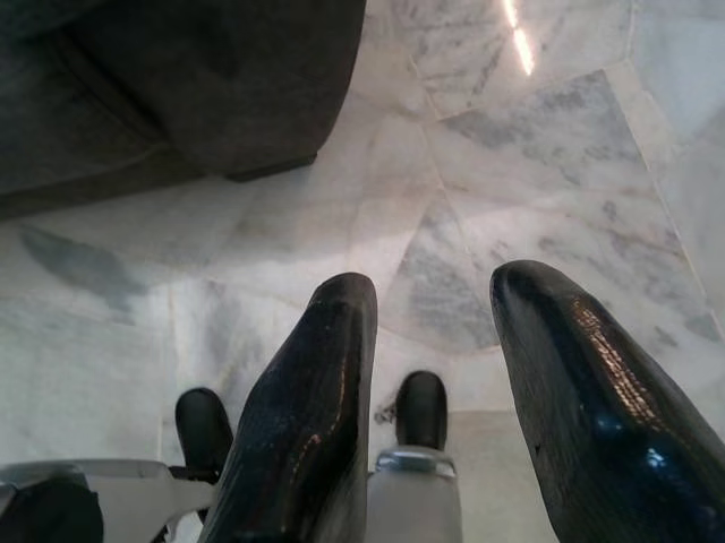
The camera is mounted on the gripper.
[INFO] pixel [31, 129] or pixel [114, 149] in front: Pixel [31, 129]
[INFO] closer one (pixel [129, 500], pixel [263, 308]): Pixel [129, 500]
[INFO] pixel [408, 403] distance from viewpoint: 646 mm
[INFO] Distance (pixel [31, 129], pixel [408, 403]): 527 mm
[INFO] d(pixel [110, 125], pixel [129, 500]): 308 mm
